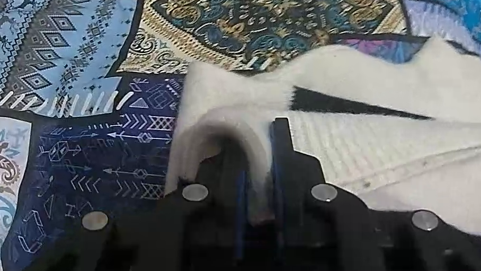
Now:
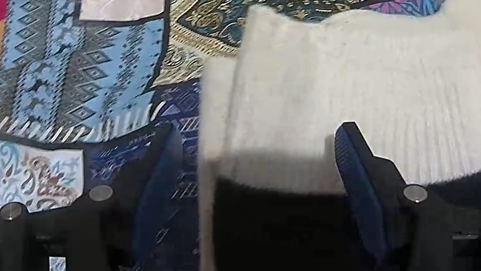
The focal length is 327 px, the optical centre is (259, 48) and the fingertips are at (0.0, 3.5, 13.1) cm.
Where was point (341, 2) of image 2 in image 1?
[321, 29]
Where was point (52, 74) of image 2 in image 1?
[11, 31]
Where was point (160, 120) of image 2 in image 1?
[126, 111]
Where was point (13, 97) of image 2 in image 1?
out of view
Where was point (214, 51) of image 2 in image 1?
[187, 48]
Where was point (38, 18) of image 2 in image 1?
out of view
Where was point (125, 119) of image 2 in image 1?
[85, 99]
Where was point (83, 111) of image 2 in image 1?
[38, 79]
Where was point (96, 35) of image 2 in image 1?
out of view
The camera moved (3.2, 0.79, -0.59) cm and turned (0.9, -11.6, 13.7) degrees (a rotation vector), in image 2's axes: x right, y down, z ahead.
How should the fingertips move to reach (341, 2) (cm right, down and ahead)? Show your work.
In image 1: (321, 29)
Lens distortion: small
With the camera's turn undone = (321, 29) rotated by (-0.9, 11.6, -13.7) degrees = (386, 10)
Shift in x = 386 − 341 = 45 px
Pixels from centre = 386 − 259 = 127 px
Depth = (focal length × move right − pixels from centre × move ahead) ÷ shift = (327 × 3.2 − 127 × (-0.59)) ÷ 45 = (1046.4 − (-74.93)) ÷ 45 = 1121.33 ÷ 45 = 24.9 cm
Right of the camera ≈ 6.5 cm
Down from the camera ≈ -3.6 cm
Offset = (right, down, depth) − fingertips = (6.5, -3.6, 24.9) − (0.0, 3.5, 13.1) = (6.5, -7.1, 11.8) cm
Between the fingers? no
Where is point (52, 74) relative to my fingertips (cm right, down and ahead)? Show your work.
In image 1: (11, 31)
Lens distortion: too large to triangulate
Estimated depth ≈ 23.2 cm
Right of the camera ≈ -17.3 cm
Down from the camera ≈ 2.2 cm
Offset = (right, down, depth) − fingertips = (-17.3, 2.2, 23.2) − (0.0, 3.5, 13.1) = (-17.3, -1.3, 10.1) cm
Between the fingers? no
